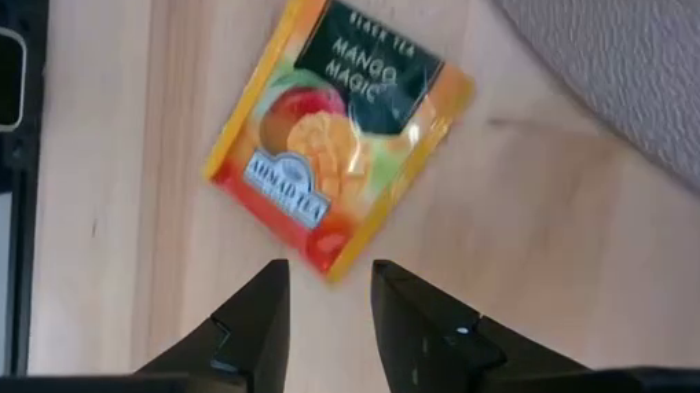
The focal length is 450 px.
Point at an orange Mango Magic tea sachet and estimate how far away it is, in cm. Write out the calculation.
Position in the image: (351, 102)
Edge pixels: (271, 229), (390, 29)
Size in pixels = √((390 − 271)² + (229 − 29)²) = 233 px
True size ≈ 7.4 cm
Distance from the camera = focal length × true size ÷ size in pixels = 450 × 7.4 ÷ 233 = 14.3 cm
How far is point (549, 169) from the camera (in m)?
0.12
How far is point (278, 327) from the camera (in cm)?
7.8
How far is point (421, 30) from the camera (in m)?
0.13
